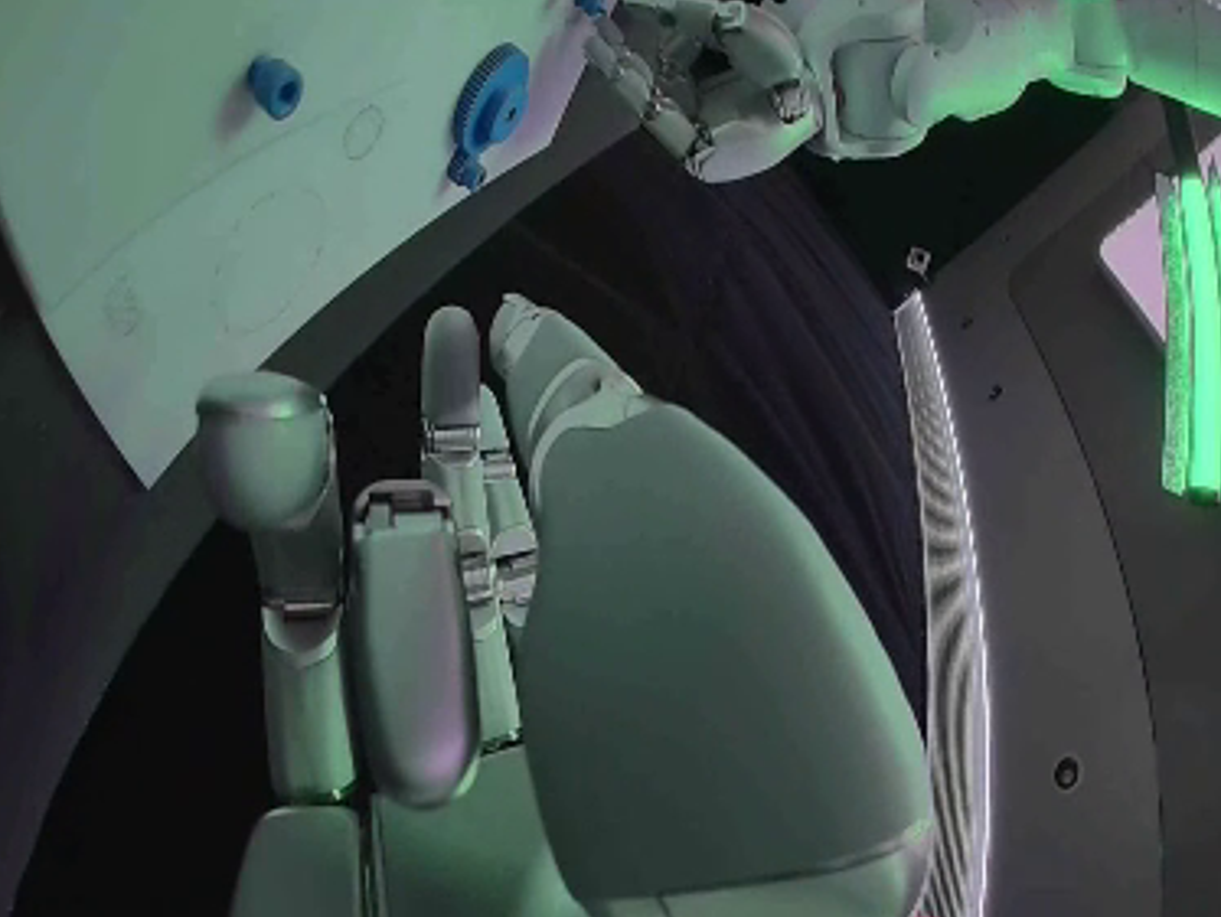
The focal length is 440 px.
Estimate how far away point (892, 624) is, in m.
1.325
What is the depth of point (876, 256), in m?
2.482
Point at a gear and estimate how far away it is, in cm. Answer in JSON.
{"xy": [494, 96], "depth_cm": 21.4}
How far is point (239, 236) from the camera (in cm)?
12.7
